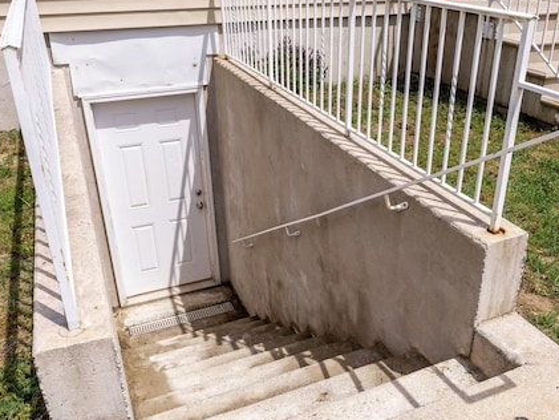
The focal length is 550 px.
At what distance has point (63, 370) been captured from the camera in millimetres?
2081

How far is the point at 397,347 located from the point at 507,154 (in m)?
1.39

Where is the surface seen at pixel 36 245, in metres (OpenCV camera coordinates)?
(-1.18, 0.17, 2.81)

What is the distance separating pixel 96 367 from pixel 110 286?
5046mm

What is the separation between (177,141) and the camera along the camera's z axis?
6.75 metres

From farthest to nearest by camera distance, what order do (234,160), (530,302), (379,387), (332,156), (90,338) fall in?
1. (234,160)
2. (332,156)
3. (530,302)
4. (379,387)
5. (90,338)

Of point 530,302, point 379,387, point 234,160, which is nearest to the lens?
point 379,387

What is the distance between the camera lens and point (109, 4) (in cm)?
570

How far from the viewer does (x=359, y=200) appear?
3.25 meters

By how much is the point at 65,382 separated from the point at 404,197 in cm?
176

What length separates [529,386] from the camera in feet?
7.14

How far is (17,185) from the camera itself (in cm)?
478

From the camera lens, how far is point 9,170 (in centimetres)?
507

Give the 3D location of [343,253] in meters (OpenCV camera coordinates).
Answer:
(0.44, 0.30, 3.78)

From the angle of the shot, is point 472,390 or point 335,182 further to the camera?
point 335,182

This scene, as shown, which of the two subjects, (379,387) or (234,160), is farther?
(234,160)

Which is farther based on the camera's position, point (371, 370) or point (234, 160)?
point (234, 160)

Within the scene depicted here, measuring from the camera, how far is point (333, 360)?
346 cm

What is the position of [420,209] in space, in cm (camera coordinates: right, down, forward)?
(70, 0, 271)

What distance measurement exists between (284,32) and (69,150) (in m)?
2.15

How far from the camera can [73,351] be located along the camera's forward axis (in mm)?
2068

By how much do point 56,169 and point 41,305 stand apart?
32.6 inches

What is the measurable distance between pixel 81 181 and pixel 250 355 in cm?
214
